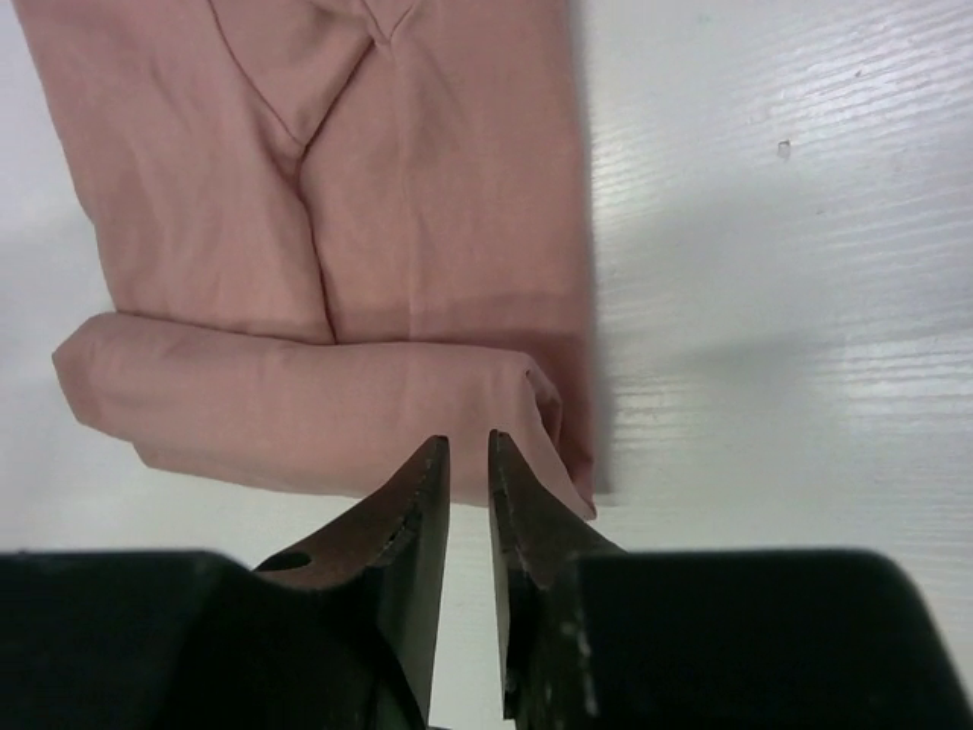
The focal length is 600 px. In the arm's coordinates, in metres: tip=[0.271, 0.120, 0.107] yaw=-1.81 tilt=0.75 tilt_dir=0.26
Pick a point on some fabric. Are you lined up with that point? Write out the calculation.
Fabric: pixel (329, 189)
Going straight down, the gripper lands at: (531, 399)
Gap right in the picture: about -0.092 m
Gap up in the picture: about 0.068 m
Picture right, in the arm's axes = (cos(yaw), sin(yaw)) = (cos(-1.81), sin(-1.81)) = (-0.237, -0.972)
Picture up, in the arm's axes = (-sin(yaw), cos(yaw)) = (0.972, -0.237)
Move = gap right * picture right + gap up * picture up = -0.092 * (-0.237, -0.972) + 0.068 * (0.972, -0.237) = (0.088, 0.073) m
Goal = tip + move = (0.271, 0.120) + (0.088, 0.073) = (0.359, 0.193) m
Distance to move = sqrt(0.088^2 + 0.073^2) = 0.114 m
Lined up (within 0.02 m)? 0.114 >= 0.02, so no
